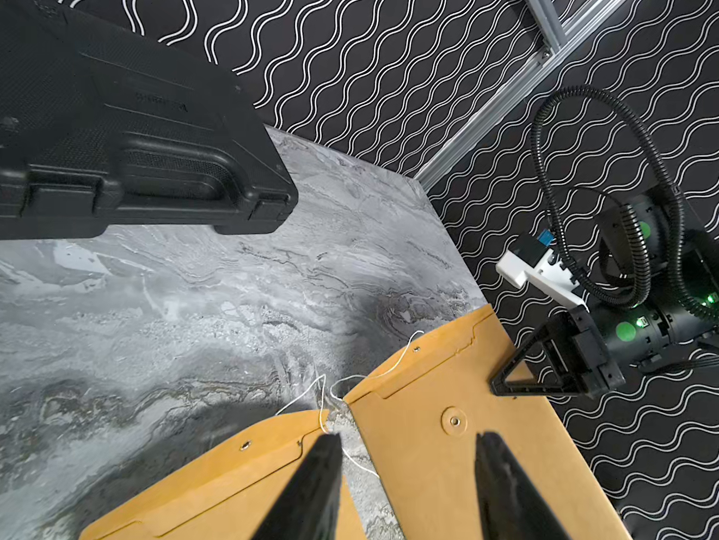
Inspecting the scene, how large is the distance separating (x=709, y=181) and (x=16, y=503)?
2.704 ft

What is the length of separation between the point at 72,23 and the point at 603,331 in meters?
0.477

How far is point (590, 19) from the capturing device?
2.053 feet

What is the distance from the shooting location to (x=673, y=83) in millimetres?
543

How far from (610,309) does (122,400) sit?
1.160 feet

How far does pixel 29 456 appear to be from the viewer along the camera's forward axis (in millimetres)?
224

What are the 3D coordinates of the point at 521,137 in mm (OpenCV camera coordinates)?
(353, -269, 735)

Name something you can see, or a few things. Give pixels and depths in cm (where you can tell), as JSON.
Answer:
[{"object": "flat brown paper file bag", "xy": [441, 466], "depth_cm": 32.8}, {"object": "grey marbled tabletop", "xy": [123, 307], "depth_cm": 29.1}, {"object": "round button fastener", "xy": [454, 420], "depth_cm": 33.3}, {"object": "thin white string", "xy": [332, 388]}, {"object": "black plastic tool case", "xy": [84, 126], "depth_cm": 26.8}]

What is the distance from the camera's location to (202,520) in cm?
24.8

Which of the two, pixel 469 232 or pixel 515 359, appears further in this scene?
pixel 469 232

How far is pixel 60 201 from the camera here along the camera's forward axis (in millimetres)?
254

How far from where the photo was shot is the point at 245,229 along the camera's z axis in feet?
1.253

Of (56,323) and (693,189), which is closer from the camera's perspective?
(56,323)

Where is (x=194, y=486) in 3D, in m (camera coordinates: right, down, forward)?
(-0.099, 0.124, 0.250)

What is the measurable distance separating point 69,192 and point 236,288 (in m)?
0.140

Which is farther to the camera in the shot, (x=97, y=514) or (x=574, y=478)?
(x=574, y=478)

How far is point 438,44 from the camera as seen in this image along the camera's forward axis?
590 mm

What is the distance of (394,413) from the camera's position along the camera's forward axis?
1.142 ft
